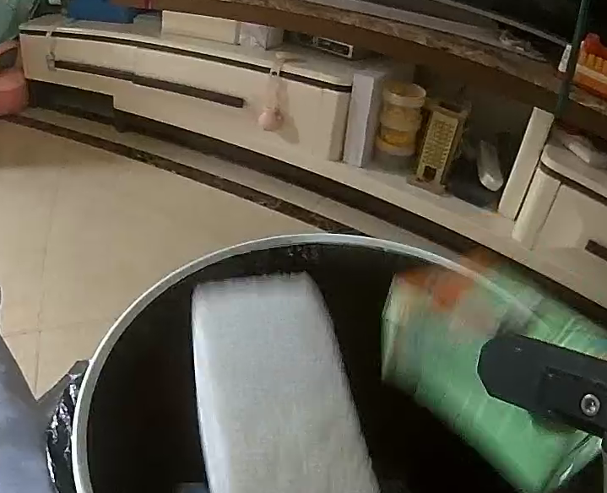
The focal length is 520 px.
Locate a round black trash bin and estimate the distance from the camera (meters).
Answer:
[116,394], 0.185 meters

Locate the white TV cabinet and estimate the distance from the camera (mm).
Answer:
(201, 73), 1226 mm

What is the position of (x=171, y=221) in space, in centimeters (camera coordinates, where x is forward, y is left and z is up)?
(116.0, 29.2, 6.2)

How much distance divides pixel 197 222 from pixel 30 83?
969 millimetres

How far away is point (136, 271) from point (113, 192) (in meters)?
0.321

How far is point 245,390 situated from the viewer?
13.3cm

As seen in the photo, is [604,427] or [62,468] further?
[62,468]

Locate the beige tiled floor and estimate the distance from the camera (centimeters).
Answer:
[133, 208], 118.9 centimeters

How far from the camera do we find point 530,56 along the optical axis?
40.23 inches

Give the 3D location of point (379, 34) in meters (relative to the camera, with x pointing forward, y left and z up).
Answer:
(1.012, -0.153, 0.442)

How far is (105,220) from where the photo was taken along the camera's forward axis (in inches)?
45.20

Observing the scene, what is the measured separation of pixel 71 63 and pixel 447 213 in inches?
45.61

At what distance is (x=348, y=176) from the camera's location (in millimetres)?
1182

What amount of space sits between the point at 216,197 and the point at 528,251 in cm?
71.9

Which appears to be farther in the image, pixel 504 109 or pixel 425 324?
pixel 504 109

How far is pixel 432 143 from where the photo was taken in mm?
1157

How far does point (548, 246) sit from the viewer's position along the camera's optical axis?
104.9 centimetres

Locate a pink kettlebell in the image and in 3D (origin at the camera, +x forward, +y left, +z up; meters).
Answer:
(4, 82), at (1.520, 0.983, 0.612)

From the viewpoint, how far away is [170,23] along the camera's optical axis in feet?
4.098

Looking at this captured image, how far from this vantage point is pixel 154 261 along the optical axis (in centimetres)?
105.0

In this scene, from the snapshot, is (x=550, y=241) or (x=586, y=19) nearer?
(x=586, y=19)
